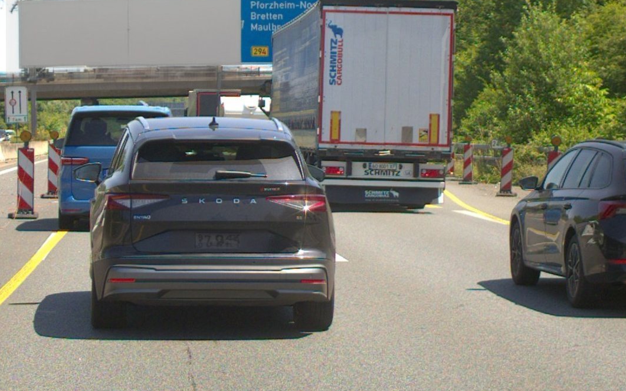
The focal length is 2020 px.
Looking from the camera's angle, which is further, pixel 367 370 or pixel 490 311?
pixel 490 311

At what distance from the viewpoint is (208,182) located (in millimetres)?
14065

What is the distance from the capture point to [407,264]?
2314cm

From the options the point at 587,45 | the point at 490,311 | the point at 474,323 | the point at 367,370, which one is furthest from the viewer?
the point at 587,45

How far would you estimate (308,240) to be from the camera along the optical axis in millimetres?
14149

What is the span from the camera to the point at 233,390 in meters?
11.8

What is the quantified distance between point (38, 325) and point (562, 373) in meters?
4.44

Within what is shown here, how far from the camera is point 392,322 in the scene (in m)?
16.1

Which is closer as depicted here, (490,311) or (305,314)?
(305,314)

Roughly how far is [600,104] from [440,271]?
132ft

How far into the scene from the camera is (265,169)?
46.4ft

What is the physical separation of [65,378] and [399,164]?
25.7m

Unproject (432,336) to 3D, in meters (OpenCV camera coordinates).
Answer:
(0.89, 1.04, 15.08)

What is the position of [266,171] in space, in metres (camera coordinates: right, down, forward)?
(-0.32, -0.16, 14.20)

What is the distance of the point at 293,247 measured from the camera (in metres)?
14.1

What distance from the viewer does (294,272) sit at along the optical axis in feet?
45.9

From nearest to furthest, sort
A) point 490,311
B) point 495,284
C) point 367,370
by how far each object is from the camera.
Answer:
point 367,370, point 490,311, point 495,284

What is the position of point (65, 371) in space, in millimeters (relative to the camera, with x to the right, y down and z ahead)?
(-1560, 1103, 12689)

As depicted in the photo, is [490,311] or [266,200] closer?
[266,200]

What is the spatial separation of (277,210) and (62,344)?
1.79m

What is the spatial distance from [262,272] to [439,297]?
4858 millimetres

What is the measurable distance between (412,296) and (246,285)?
4.93 metres

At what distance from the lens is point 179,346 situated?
1414cm
